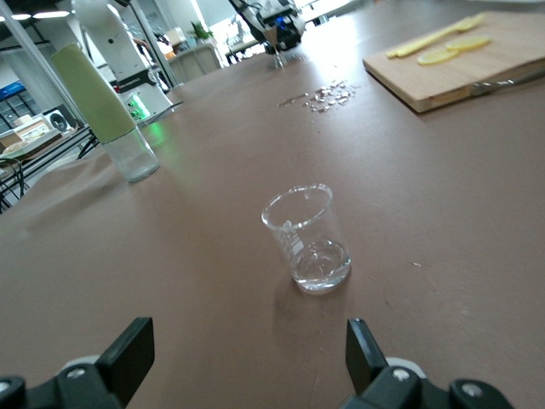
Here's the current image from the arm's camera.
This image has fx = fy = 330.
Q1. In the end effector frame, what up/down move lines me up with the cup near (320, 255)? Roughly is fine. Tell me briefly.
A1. 2 cm up in the wrist view.

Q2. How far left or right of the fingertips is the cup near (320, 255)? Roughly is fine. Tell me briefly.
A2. Looks like 4 cm right.

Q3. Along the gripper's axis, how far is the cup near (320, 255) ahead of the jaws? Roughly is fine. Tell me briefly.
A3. Something like 6 cm.

